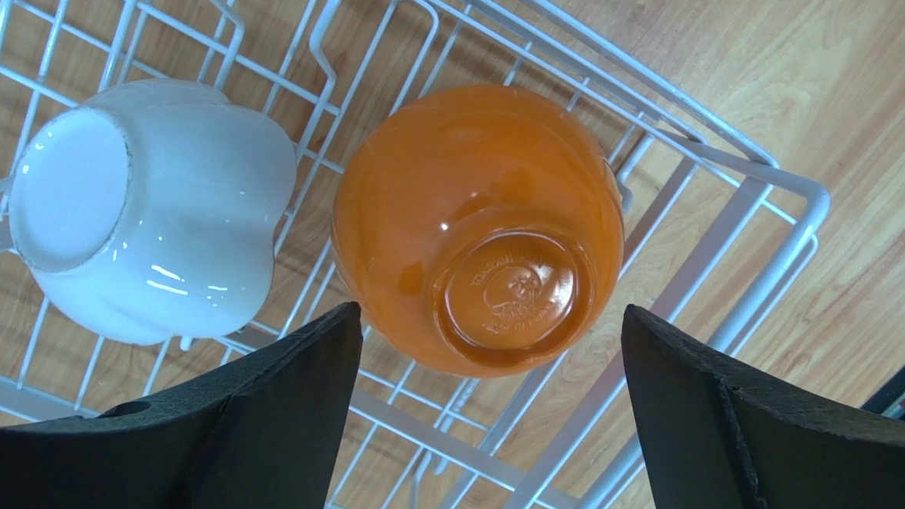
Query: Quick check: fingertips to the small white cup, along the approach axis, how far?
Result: 0.027 meters
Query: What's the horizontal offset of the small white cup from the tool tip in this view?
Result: 0.099 meters to the left
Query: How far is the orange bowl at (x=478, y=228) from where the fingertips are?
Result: 0.027 meters
